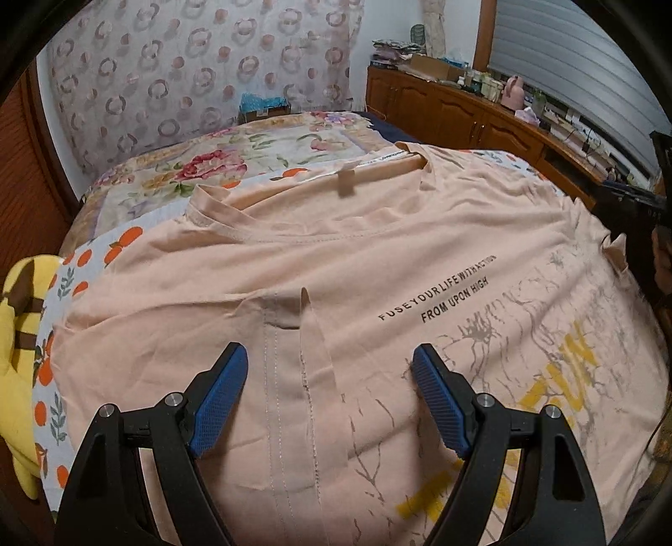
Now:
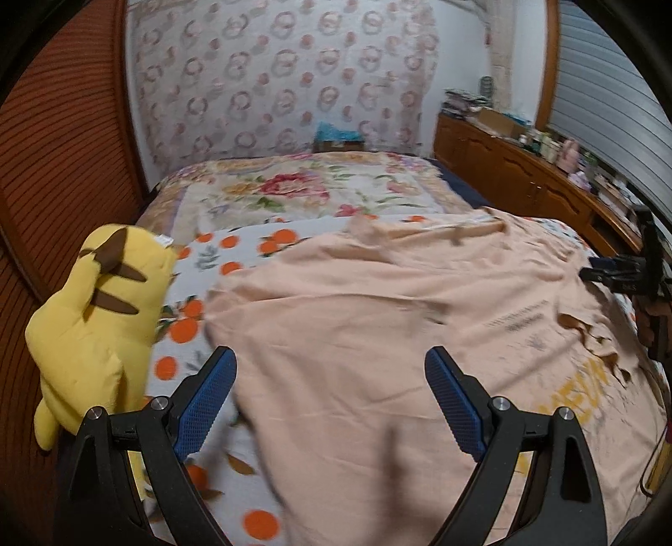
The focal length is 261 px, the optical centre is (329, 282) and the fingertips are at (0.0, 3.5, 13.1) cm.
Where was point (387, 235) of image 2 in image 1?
[230, 205]
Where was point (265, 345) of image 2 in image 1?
[82, 386]
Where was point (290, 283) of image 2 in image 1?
[114, 299]
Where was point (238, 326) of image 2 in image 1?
[63, 365]
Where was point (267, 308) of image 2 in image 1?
[84, 340]
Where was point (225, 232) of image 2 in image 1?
[84, 247]
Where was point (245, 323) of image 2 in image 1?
[67, 361]
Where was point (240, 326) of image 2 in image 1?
[64, 366]
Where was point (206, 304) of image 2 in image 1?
[52, 341]
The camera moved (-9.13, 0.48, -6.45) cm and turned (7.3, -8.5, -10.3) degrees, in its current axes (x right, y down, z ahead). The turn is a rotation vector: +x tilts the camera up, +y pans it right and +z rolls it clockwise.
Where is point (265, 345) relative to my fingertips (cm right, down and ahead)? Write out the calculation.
In image 1: (82, 386)
Lens distortion: too large to triangulate
Depth ≈ 16.6 cm
Right of the camera ≈ -4.2 cm
Down from the camera ≈ 4.2 cm
From the fingertips = (right, down, depth) - fingertips = (-4.2, 4.2, 16.6) - (0.0, 3.5, 13.1) = (-4.2, 0.7, 3.5) cm
Between the fingers? no
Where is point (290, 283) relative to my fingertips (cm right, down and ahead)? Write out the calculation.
In image 1: (114, 299)
Lens distortion: too large to triangulate
Depth ≈ 21.1 cm
Right of the camera = (x - centre x) × depth / focal length = (290 - 329) × 21.1 / 261 = -3.2 cm
Down from the camera = (y - centre y) × depth / focal length = (283 - 282) × 21.1 / 261 = 0.1 cm
From the fingertips = (right, down, depth) - fingertips = (-3.2, 0.1, 21.1) - (0.0, 3.5, 13.1) = (-3.2, -3.4, 8.0) cm
Between the fingers? no
